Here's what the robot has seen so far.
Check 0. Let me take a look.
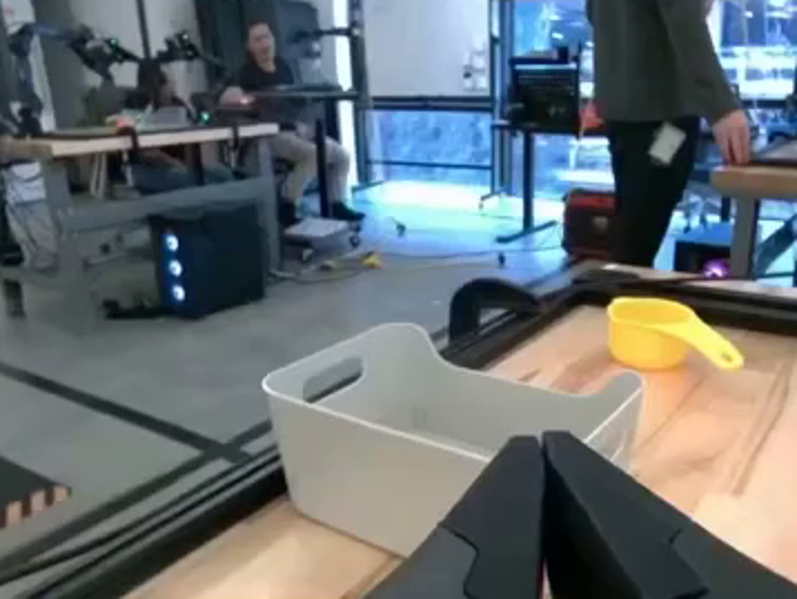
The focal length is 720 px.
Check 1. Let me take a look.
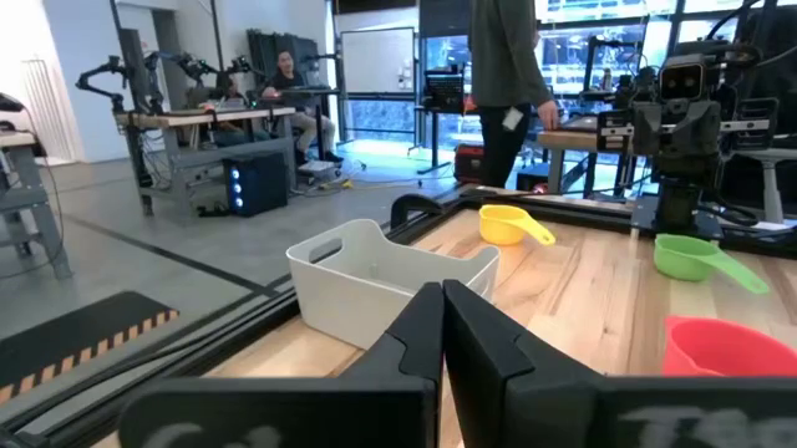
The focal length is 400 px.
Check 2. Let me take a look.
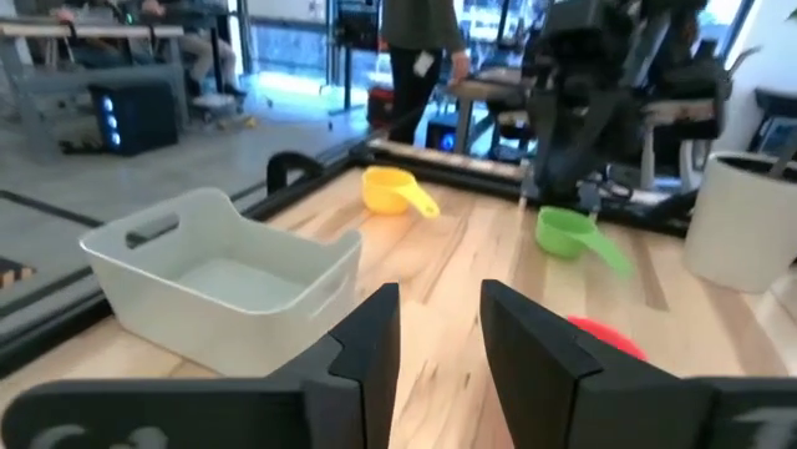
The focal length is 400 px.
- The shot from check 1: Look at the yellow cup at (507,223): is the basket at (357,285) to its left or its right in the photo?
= left
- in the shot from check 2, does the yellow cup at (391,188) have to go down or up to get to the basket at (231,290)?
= down
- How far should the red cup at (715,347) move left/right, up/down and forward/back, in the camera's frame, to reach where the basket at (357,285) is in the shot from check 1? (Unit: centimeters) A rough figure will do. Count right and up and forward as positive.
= -30, 5, 2
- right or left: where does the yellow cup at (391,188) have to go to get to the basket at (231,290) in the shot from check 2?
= left
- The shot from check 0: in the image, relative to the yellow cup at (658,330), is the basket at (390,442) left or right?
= left
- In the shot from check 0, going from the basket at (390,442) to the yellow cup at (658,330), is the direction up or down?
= up
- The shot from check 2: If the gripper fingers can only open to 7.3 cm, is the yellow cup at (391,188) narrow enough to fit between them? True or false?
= False
